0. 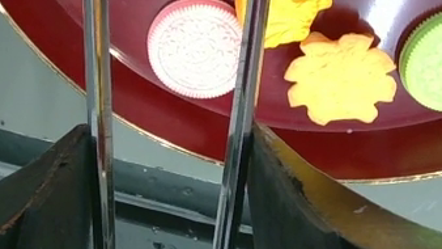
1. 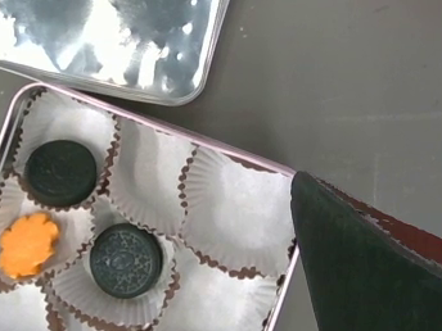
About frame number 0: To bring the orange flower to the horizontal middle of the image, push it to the left.
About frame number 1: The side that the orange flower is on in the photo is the left.
